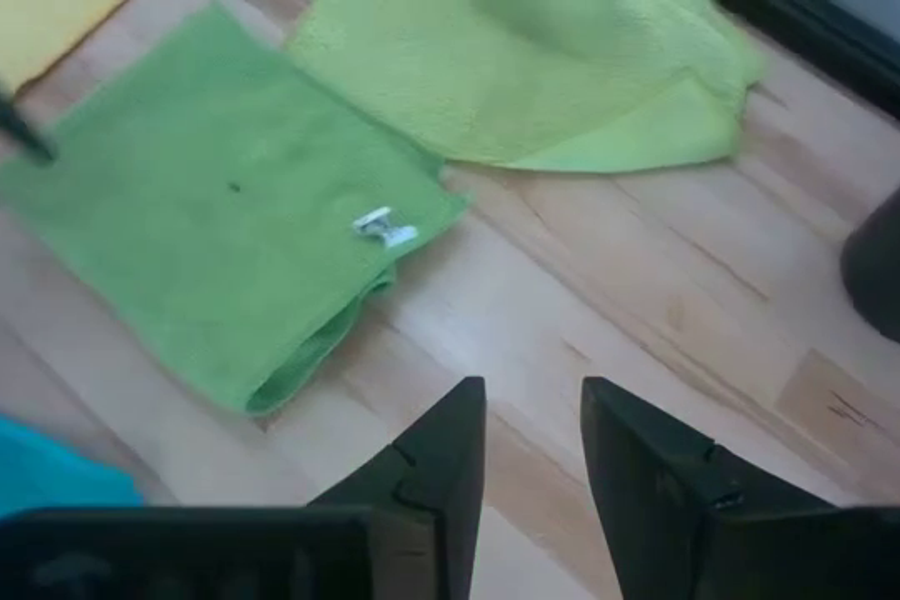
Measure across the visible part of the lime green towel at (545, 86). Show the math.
Real size ≈ 25.1 cm
Edges: (330, 86), (747, 86)
Size in the image = 747 - 330 = 417 px
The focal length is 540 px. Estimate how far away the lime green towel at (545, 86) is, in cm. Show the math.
Distance = focal length × real size / size in the image = 540 × 25.1 / 417 = 32.5 cm
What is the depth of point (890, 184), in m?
0.334
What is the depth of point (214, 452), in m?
0.247
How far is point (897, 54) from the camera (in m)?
0.356
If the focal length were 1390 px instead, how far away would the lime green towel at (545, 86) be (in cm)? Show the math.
Distance = focal length × real size / size in the image = 1390 × 25.1 / 417 = 83.7 cm
